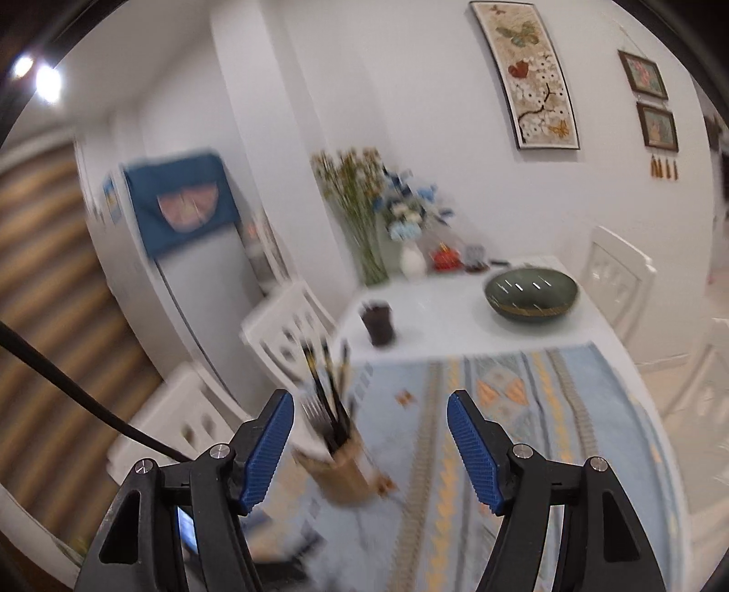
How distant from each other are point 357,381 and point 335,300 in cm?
50.5

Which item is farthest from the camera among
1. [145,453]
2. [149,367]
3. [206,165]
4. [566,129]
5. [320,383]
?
[149,367]

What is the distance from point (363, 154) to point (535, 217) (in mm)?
674

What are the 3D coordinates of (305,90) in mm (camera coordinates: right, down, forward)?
(-227, -861, 761)

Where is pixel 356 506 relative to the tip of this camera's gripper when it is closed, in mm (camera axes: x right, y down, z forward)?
(-16, 248, 236)

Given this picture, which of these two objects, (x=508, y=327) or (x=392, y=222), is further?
(x=392, y=222)

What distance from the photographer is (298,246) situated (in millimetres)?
990

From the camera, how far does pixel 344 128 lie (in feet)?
2.837

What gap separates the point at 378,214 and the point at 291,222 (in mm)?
326

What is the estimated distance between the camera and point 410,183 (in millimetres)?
930

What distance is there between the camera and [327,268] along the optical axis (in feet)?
3.327

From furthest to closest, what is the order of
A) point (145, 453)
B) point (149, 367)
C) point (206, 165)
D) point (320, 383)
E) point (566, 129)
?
point (149, 367) > point (206, 165) > point (566, 129) > point (145, 453) > point (320, 383)

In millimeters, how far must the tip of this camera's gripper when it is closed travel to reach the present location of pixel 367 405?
453

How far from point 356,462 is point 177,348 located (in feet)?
3.144

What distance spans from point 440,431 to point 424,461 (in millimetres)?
67

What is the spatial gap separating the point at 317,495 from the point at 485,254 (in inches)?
38.94

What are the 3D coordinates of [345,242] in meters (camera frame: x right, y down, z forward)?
(-0.076, -0.296, 1.012)

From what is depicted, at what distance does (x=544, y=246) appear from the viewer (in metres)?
0.919

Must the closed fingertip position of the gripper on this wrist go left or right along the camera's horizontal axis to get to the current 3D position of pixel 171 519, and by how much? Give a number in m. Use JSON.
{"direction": "left", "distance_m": 0.059}

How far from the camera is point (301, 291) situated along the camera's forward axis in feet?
2.988

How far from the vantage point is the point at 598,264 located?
0.691 meters

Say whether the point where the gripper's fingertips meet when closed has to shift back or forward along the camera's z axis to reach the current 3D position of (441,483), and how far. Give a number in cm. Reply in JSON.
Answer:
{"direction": "forward", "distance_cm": 23.6}

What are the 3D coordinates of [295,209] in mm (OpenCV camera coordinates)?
(-250, -397, 911)

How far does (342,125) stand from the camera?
857mm

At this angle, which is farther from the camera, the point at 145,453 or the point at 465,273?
the point at 465,273

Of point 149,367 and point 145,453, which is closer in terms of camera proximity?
point 145,453

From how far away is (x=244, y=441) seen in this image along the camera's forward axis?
77 millimetres
